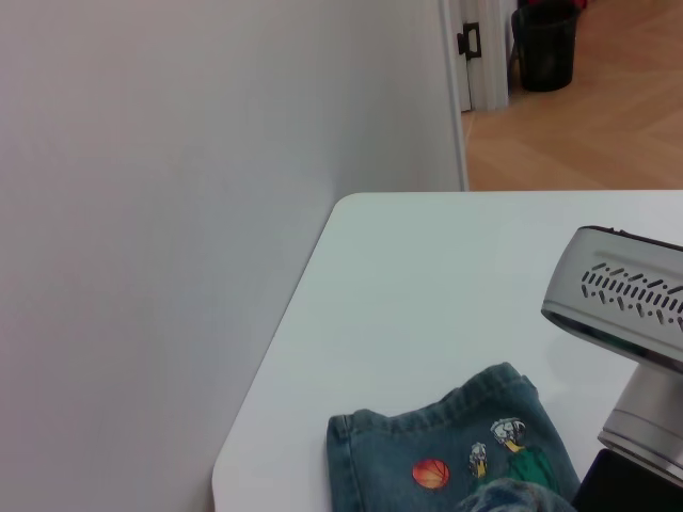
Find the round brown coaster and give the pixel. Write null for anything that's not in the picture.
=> null
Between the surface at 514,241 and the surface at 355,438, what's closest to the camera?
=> The surface at 355,438
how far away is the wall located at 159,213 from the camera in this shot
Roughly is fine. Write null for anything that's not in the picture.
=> 18 inches
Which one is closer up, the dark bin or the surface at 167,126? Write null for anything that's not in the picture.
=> The surface at 167,126
